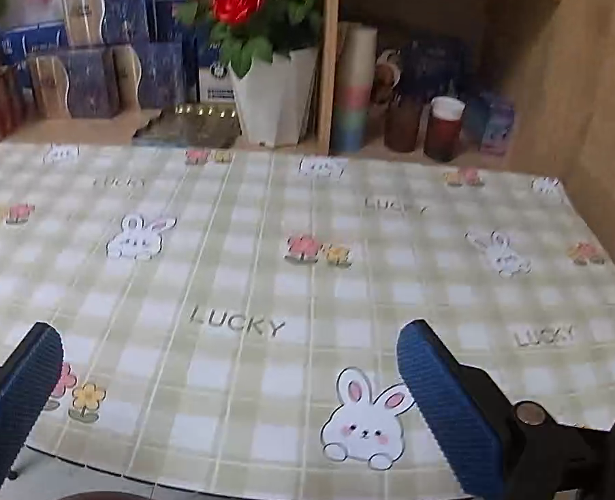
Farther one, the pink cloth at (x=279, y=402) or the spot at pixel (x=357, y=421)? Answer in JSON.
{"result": null}
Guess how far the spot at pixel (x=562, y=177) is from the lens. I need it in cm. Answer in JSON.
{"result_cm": 75.6}
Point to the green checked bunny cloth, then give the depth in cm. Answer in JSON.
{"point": [231, 265], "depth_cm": 47.6}
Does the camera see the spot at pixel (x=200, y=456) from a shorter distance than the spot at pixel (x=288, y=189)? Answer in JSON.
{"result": true}
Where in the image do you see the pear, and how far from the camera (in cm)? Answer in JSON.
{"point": null, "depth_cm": null}
